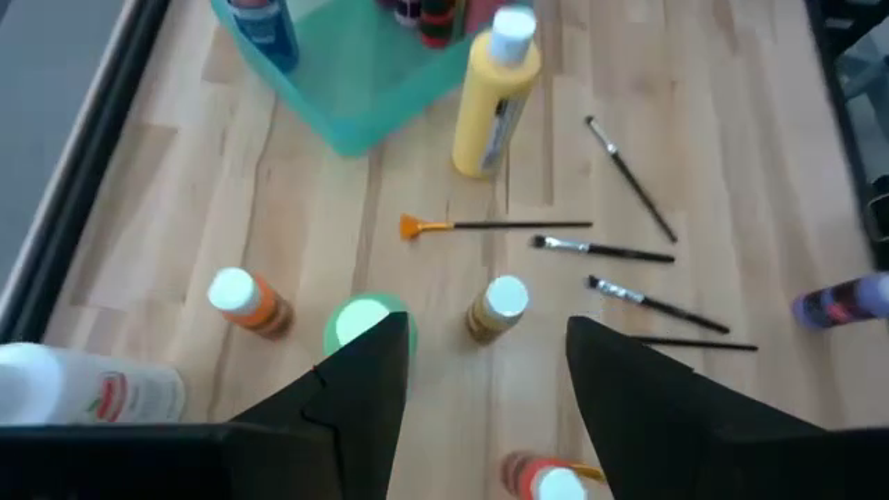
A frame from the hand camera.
### If the photo were rotated 90 degrees clockwise, which would be further left: the white bottle cap at (514, 28) or the white-capped white bottle at (65, 386)?
the white-capped white bottle

### With the gripper at the image centre, which of its sides is less likely to bump the blue bottle at (272, 25), left or right?
right

### When the wrist drifts left in the image from above the white-capped white bottle at (65, 386), is it going toward or away from the yellow bottle at (504, 54)?
away from

### From the camera's viewpoint, on which side of the yellow bottle at (504, 54) is the blue bottle at (272, 25) located: left or right?
left

